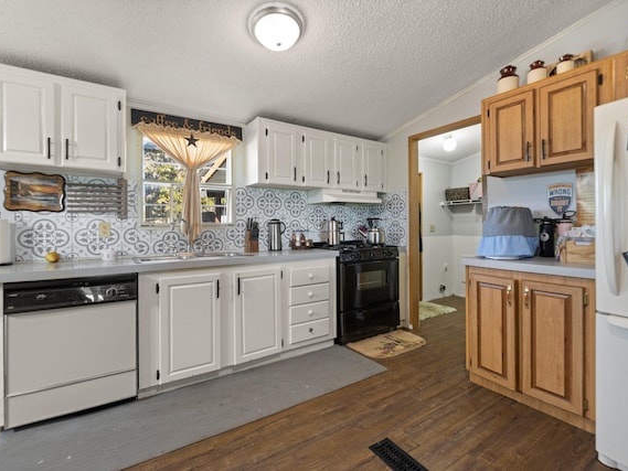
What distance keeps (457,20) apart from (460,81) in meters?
0.80

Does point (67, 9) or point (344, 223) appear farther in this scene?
point (344, 223)

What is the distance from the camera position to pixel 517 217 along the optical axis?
212 cm

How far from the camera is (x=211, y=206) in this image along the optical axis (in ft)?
10.2

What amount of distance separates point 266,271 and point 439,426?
1.66m

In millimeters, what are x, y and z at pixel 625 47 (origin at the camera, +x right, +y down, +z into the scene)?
(2158, -1299, 2046)

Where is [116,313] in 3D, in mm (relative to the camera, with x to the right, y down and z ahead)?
(-1283, 511, 2041)

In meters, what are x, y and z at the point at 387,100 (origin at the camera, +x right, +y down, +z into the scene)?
(0.78, -1.41, 3.19)

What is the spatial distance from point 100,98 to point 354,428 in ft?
9.24

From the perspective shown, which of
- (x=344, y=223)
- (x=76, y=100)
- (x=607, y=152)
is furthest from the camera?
(x=344, y=223)

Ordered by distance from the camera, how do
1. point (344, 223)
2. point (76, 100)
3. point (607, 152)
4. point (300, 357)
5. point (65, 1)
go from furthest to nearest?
point (344, 223), point (300, 357), point (76, 100), point (65, 1), point (607, 152)

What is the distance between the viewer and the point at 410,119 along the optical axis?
3.57 meters

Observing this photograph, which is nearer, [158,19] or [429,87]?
[158,19]

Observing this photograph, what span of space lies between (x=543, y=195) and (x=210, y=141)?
2980mm

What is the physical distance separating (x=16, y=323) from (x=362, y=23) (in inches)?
114

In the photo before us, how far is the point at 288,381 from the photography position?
238 centimetres

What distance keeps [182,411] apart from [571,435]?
7.63ft

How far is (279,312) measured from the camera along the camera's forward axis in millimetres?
2729

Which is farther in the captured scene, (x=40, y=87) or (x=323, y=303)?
(x=323, y=303)

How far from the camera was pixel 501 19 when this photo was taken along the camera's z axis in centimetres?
222

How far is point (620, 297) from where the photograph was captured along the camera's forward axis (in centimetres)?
140

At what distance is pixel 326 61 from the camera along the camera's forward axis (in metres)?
2.53

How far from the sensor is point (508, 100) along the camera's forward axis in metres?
2.32
